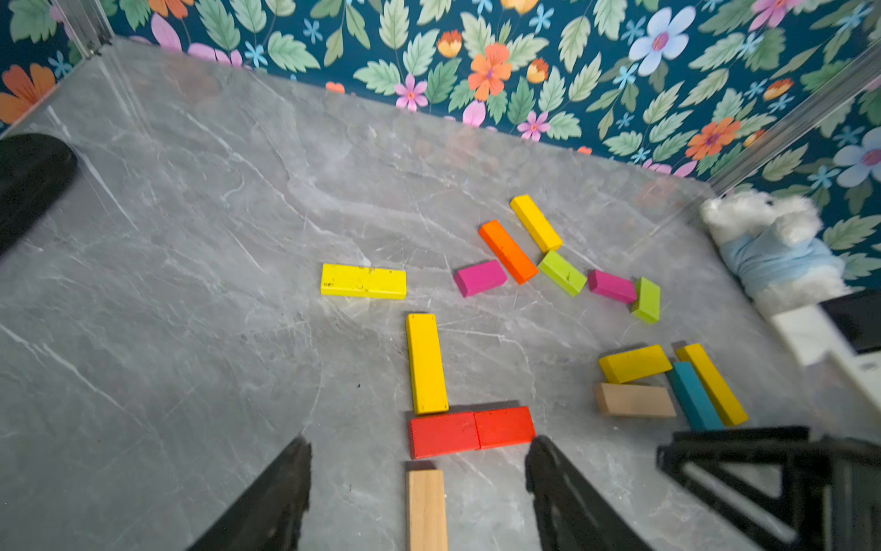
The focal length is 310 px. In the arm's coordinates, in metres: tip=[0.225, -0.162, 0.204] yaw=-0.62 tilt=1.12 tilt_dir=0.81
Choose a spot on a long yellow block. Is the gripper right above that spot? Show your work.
Long yellow block: pixel (344, 280)
Where the gripper would land: (358, 490)
Offset right in the image ~ -0.038 m
Offset up in the image ~ 0.171 m
Image right, in the arm's axes = (cos(yaw), sin(yaw)) = (cos(-0.62), sin(-0.62)) = (0.814, -0.581)
Image up, in the arm's axes = (-sin(yaw), cos(yaw)) = (0.581, 0.814)
Move = offset right * image right + offset up * image up = -0.038 * (0.814, -0.581) + 0.171 * (0.581, 0.814) = (0.068, 0.161) m
Target = tip + move = (0.225, -0.162) + (0.068, 0.161) = (0.293, -0.001) m
Length of the move = sqrt(0.068**2 + 0.161**2) = 0.175 m
Lined up (within 0.02 m)? 0.175 >= 0.02, so no
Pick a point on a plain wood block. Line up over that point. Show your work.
Plain wood block: pixel (426, 500)
Where the gripper would land: (358, 490)
Offset right in the image ~ 0.052 m
Offset up in the image ~ -0.006 m
Image right, in the arm's axes = (cos(yaw), sin(yaw)) = (cos(-0.62), sin(-0.62)) = (0.814, -0.581)
Image up, in the arm's axes = (-sin(yaw), cos(yaw)) = (0.581, 0.814)
Move = offset right * image right + offset up * image up = 0.052 * (0.814, -0.581) + (-0.006) * (0.581, 0.814) = (0.039, -0.035) m
Target = tip + move = (0.225, -0.162) + (0.039, -0.035) = (0.264, -0.197) m
Length of the move = sqrt(0.039**2 + (-0.035)**2) = 0.052 m
Already lined up (within 0.02 m)? 0.052 >= 0.02, so no
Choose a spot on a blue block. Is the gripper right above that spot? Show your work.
Blue block: pixel (686, 385)
Where the gripper would land: (358, 490)
Offset right in the image ~ 0.369 m
Offset up in the image ~ 0.101 m
Image right, in the arm's axes = (cos(yaw), sin(yaw)) = (cos(-0.62), sin(-0.62)) = (0.814, -0.581)
Image up, in the arm's axes = (-sin(yaw), cos(yaw)) = (0.581, 0.814)
Move = offset right * image right + offset up * image up = 0.369 * (0.814, -0.581) + 0.101 * (0.581, 0.814) = (0.359, -0.132) m
Target = tip + move = (0.225, -0.162) + (0.359, -0.132) = (0.584, -0.294) m
Length of the move = sqrt(0.359**2 + (-0.132)**2) = 0.382 m
Lined up (within 0.02 m)? 0.382 >= 0.02, so no
